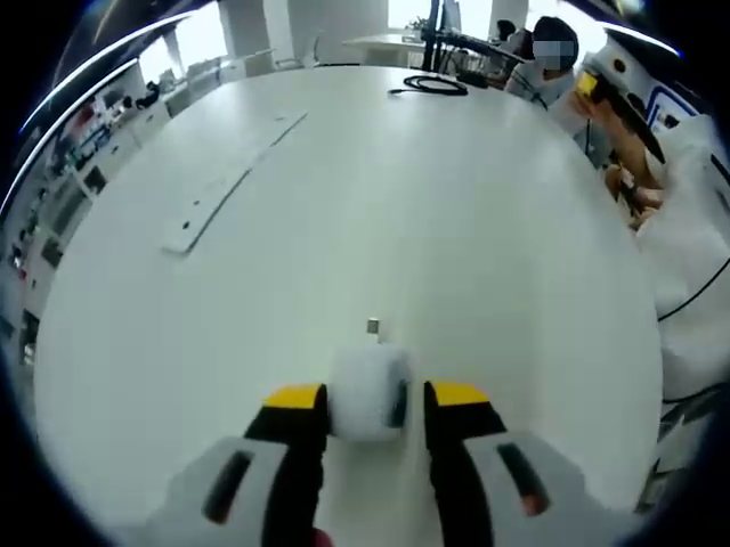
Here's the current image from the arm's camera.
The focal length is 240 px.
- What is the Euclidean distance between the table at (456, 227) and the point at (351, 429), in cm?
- 16.9 cm
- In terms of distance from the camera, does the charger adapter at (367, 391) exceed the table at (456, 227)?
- No
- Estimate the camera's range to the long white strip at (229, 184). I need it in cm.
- 22.6 cm
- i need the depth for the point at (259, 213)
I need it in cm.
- 20.0 cm
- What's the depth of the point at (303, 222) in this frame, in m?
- 0.193 m
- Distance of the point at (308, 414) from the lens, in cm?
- 7.6 cm
